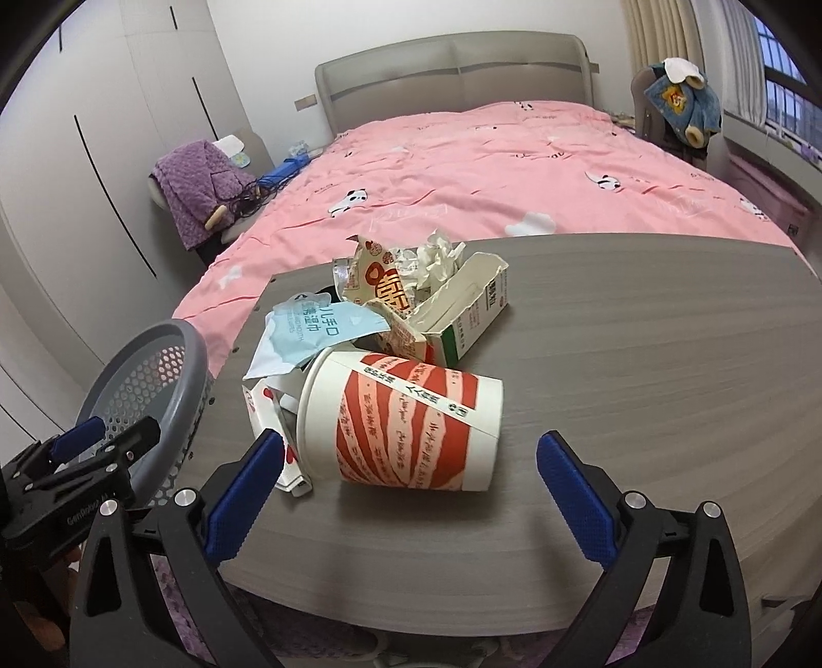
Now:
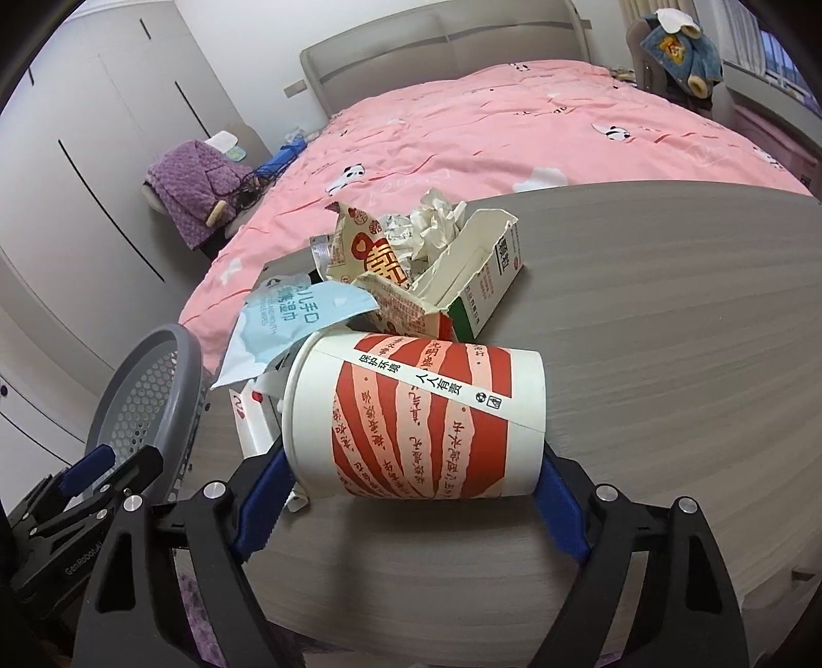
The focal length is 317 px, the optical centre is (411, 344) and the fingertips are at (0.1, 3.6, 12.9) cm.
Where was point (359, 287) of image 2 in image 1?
[371, 310]
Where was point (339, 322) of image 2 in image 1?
[353, 339]
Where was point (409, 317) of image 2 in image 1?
[403, 341]
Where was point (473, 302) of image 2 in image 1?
[462, 330]
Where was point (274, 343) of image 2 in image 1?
[300, 348]
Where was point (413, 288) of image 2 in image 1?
[414, 312]
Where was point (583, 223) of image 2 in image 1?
[564, 270]
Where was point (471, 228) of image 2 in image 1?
[468, 268]
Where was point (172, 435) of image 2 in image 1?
[175, 424]
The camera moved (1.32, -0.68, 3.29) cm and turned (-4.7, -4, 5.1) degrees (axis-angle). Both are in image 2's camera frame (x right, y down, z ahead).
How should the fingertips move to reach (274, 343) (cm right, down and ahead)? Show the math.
In image 1: (300, 348)
Lens distortion: too large to triangulate
Estimated depth: about 11.9 cm
Right of the camera: about -5.5 cm
Down from the camera: about 0.0 cm
Offset = (right, down, depth) - fingertips = (-5.5, 0.0, 11.9) - (0.1, 3.6, 12.9) = (-5.6, -3.6, -1.0) cm
Would closing now pinch that exact spot? no
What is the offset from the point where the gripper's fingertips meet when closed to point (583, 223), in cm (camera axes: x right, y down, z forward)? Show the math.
In image 1: (564, 270)
Lens distortion: too large to triangulate
Estimated depth: about 19.6 cm
Right of the camera: about 12.7 cm
Down from the camera: about -8.9 cm
Offset = (right, down, depth) - fingertips = (12.7, -8.9, 19.6) - (0.1, 3.6, 12.9) = (12.6, -12.5, 6.7) cm
Would closing now pinch that exact spot? no
